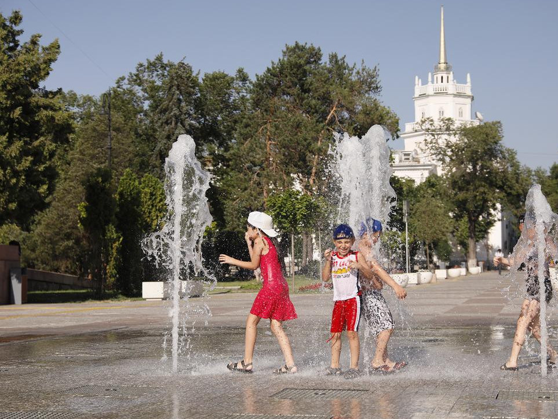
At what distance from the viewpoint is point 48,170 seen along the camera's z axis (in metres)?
29.7

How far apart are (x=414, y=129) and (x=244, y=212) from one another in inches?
1128

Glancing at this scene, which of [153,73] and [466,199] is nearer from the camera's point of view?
[153,73]

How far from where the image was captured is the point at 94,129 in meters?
60.9

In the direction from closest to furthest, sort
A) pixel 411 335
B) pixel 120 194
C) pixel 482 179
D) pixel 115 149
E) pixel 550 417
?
pixel 550 417, pixel 411 335, pixel 120 194, pixel 115 149, pixel 482 179

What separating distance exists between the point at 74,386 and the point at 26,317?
1295 centimetres

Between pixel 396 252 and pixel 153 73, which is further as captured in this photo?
pixel 153 73

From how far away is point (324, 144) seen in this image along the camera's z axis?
5053 cm

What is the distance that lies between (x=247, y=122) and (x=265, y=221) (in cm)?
4751

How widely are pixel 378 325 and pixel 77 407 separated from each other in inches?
127

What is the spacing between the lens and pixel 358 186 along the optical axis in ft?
51.7

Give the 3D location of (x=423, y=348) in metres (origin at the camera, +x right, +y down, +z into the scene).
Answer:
(2.03, 1.94, 11.00)

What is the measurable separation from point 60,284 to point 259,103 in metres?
19.0

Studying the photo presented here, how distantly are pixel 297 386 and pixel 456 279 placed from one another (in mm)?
45603

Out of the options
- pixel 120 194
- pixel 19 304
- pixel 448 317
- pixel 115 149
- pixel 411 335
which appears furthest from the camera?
pixel 115 149

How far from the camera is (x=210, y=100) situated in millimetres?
62688

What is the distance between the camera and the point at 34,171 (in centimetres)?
2895

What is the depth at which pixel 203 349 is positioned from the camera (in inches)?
454

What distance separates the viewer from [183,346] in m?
12.1

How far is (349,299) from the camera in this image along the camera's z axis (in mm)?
8219

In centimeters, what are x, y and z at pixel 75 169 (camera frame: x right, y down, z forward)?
(-1451, -287, 5612)

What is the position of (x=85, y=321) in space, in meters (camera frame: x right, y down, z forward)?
(-4.47, 2.59, 18.17)

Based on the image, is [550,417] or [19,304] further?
[19,304]
